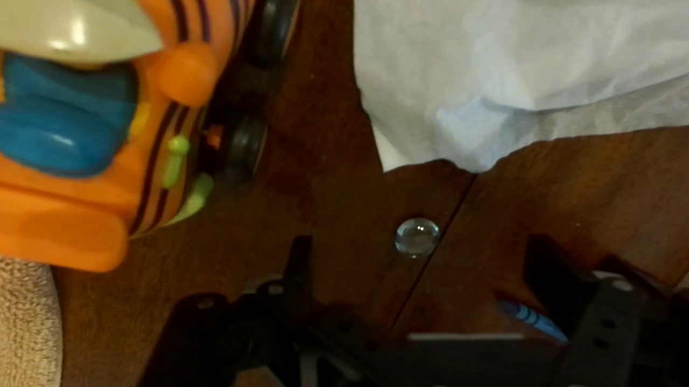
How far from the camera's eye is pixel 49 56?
0.255 feet

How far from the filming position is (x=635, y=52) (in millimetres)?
141

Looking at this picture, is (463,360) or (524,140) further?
(524,140)

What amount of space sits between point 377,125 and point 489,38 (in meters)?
0.050

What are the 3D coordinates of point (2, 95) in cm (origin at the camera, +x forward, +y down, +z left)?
(10.3, -2.6, 8.9)

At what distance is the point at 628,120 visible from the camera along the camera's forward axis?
0.543ft

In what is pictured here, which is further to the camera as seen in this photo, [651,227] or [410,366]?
[651,227]

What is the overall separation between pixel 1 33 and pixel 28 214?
0.047 m

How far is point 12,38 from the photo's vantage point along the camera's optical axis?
2.96 inches

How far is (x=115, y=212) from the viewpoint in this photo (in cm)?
11.0

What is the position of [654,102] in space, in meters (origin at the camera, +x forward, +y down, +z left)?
(0.159, -0.038, -0.124)

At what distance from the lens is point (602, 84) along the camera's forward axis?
147 mm

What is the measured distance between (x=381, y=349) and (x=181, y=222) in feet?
0.395

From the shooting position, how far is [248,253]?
0.599ft

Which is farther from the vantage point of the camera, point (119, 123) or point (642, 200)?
point (642, 200)

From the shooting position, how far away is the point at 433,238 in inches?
7.28

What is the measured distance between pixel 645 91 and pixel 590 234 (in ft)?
0.238

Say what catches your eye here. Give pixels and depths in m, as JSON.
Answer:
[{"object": "crumpled white sheet", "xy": [517, 70], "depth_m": 0.143}, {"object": "blue crayon", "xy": [536, 321], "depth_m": 0.210}, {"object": "dark wood table", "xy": [334, 215], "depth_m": 0.178}, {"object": "orange toy vehicle", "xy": [108, 183], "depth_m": 0.108}]
